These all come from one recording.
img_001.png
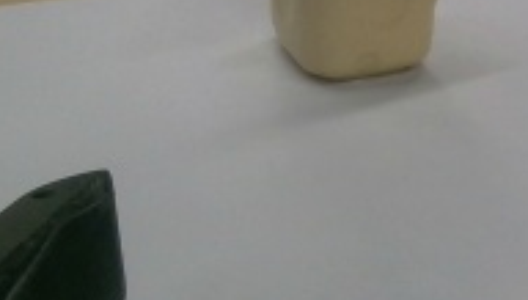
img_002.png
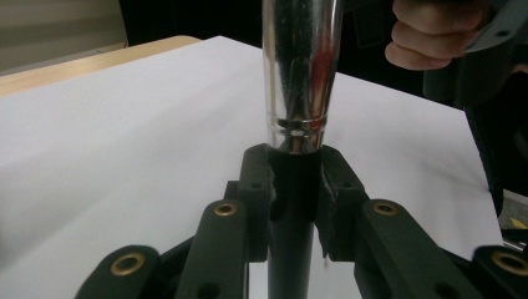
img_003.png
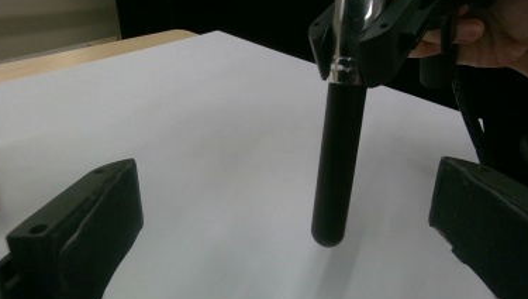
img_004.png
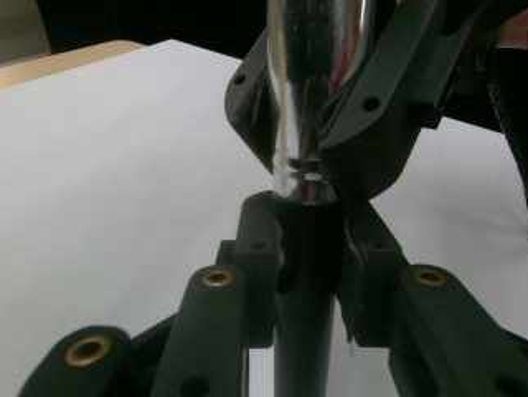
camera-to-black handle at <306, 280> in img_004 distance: 8.4 centimetres
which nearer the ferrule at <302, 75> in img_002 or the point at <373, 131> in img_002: the ferrule at <302, 75> in img_002
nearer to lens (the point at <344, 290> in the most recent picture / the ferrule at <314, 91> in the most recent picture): the ferrule at <314, 91> in the most recent picture
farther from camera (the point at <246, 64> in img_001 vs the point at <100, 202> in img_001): the point at <246, 64> in img_001
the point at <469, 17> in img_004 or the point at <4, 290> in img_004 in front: the point at <469, 17> in img_004
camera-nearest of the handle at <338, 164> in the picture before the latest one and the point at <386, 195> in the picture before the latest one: the handle at <338, 164> in the picture before the latest one
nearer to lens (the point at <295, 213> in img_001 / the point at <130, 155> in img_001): the point at <295, 213> in img_001
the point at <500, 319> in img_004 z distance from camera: 21.3 centimetres
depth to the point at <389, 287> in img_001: 21.3 centimetres
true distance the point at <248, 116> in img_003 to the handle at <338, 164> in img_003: 23.9 centimetres
